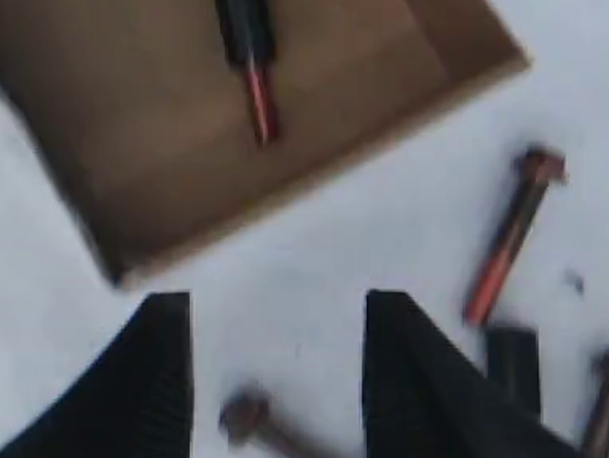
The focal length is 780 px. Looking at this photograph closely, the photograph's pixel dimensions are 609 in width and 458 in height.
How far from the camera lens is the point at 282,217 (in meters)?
0.279

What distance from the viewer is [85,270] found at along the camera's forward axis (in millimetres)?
257

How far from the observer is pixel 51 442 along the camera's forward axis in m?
0.079

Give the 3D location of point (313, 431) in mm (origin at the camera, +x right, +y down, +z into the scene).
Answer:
(3, 69, 283)

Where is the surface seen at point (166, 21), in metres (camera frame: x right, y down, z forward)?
(-0.048, -0.072, 0.265)

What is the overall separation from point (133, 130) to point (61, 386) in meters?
0.085

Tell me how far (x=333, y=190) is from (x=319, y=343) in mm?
54

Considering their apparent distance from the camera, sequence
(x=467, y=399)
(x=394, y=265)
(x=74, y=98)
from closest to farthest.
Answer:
(x=467, y=399) < (x=74, y=98) < (x=394, y=265)

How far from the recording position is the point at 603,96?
1.076 ft

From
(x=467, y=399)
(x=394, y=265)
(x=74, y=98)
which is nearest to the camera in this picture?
(x=467, y=399)

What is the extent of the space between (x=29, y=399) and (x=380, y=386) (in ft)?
0.580

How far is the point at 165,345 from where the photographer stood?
99 millimetres

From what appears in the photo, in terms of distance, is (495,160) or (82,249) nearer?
(82,249)

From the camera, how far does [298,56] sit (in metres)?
0.283

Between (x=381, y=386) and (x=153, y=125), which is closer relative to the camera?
(x=381, y=386)

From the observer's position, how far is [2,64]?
0.247 m

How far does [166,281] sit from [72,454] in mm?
191

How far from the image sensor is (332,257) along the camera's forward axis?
28.6cm

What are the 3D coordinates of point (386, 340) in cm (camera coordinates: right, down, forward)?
(1.0, 1.4, 10.3)

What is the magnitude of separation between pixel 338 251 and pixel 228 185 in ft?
0.154

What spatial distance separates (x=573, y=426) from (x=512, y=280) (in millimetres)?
60

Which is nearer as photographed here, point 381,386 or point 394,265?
point 381,386

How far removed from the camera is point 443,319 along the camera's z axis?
0.301m
